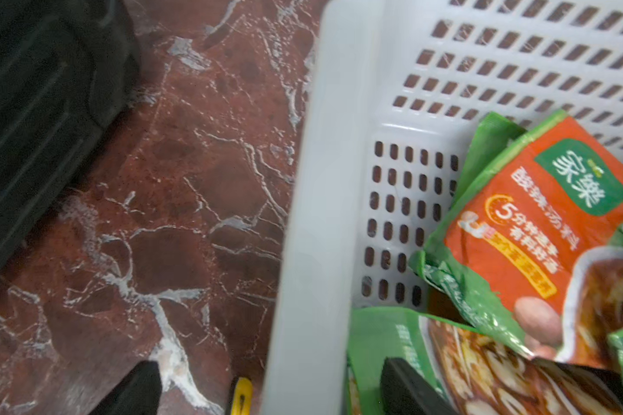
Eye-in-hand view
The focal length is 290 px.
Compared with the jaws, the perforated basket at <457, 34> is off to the right.
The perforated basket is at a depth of 13.2 cm.
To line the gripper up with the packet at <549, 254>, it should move 12.3 cm right and 1.2 cm up.
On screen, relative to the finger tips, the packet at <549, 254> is higher.
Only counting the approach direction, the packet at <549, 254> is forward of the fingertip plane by 4.3 cm.
